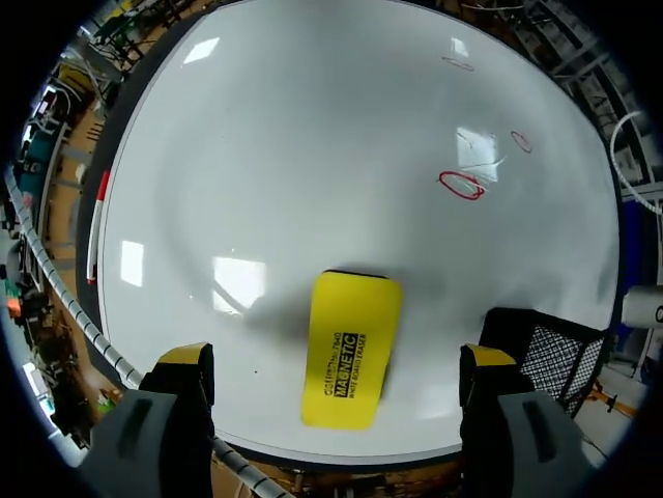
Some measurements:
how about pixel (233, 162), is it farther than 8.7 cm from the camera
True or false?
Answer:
true
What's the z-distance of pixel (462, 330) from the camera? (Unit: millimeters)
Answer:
142 mm.
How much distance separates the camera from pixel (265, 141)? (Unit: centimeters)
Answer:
Approximately 14 cm.
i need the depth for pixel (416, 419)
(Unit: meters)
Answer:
It's 0.14 m away.
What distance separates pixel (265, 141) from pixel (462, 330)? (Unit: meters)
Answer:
It's about 0.21 m.
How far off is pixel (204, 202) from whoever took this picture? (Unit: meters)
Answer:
Pixel (204, 202) sits about 0.14 m away.
